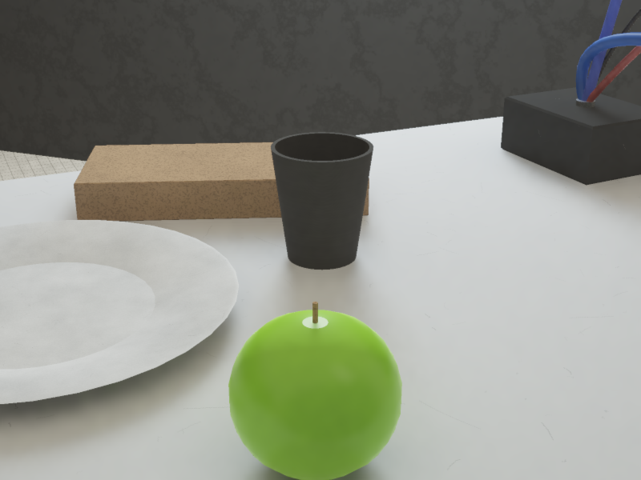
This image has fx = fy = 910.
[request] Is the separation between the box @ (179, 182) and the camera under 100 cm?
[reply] Yes.
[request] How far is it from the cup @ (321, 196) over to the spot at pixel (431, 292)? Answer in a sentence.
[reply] I'd say 10.1 cm.
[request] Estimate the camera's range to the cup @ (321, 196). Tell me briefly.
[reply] Depth: 63.3 cm.
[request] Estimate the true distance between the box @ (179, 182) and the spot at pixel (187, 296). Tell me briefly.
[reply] Around 16.7 cm, point to point.
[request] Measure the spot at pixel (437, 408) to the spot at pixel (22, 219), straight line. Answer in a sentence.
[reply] It's about 41.7 cm.
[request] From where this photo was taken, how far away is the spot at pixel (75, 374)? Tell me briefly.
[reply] Depth: 50.7 cm.
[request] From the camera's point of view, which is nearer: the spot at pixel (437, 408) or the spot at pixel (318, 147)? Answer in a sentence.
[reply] The nearer one is the spot at pixel (437, 408).
